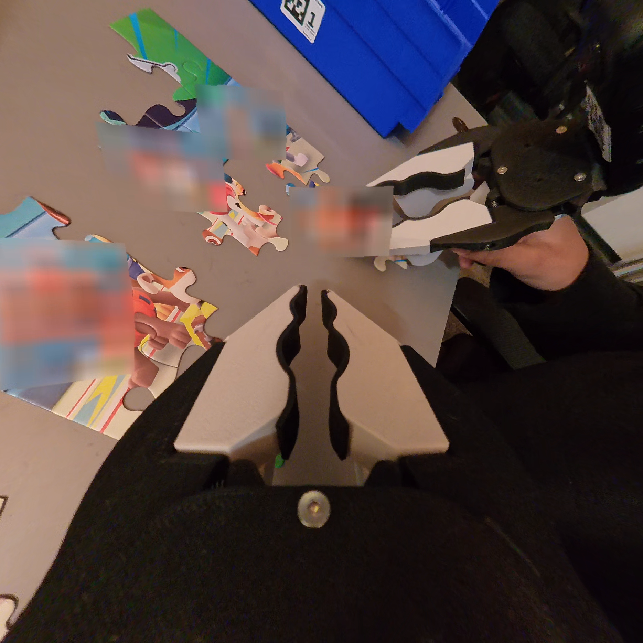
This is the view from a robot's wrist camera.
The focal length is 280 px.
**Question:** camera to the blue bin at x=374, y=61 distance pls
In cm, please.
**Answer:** approx. 25.7 cm

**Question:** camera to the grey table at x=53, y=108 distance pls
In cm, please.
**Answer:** approx. 16.8 cm

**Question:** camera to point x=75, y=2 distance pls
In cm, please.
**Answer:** approx. 19.1 cm

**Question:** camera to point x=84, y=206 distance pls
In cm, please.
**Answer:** approx. 16.2 cm

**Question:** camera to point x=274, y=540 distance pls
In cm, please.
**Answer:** approx. 4.6 cm

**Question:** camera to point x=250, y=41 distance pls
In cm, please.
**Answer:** approx. 25.7 cm

